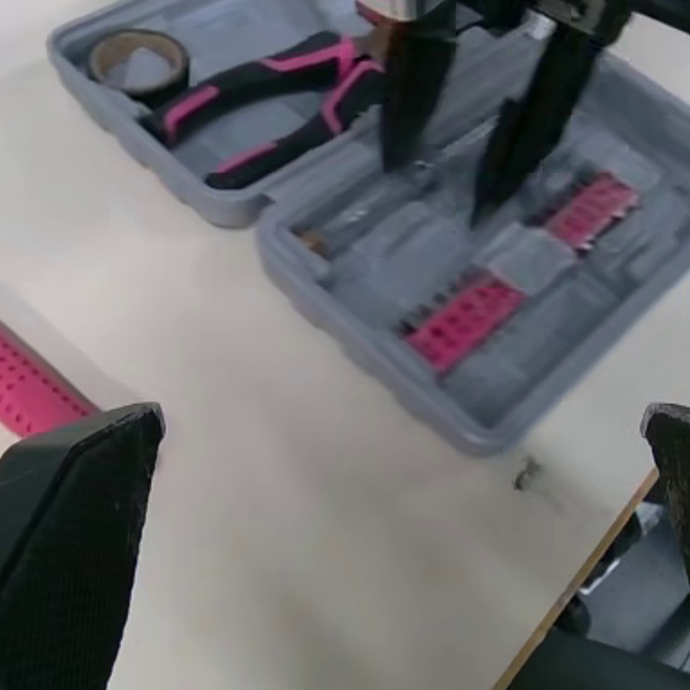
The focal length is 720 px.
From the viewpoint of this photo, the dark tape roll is 0.303 m away.
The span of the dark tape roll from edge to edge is 0.044 m.
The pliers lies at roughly 0.305 m from the camera.
